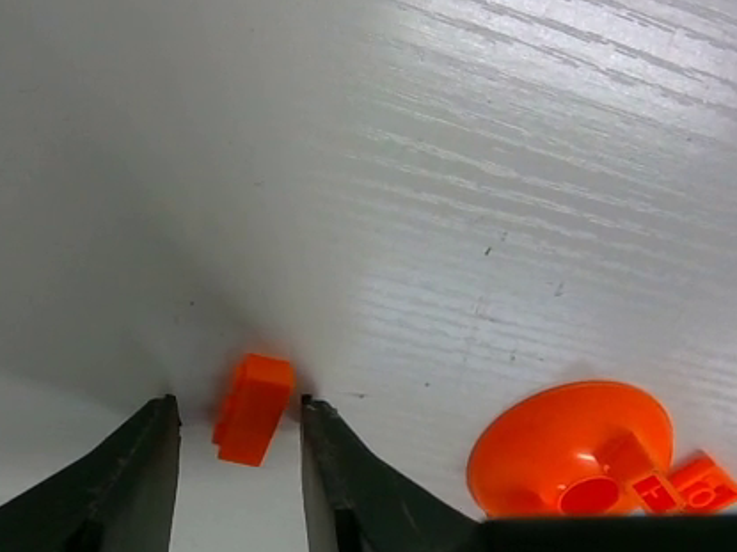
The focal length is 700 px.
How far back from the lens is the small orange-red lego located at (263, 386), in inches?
5.4 in.
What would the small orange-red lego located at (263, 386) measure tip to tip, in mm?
25 mm.
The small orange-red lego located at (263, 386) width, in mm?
12 mm.
